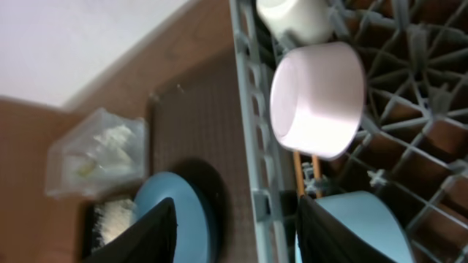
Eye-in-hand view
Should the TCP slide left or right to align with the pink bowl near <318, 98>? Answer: right
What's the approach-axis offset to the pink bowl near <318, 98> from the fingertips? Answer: 4.5 in
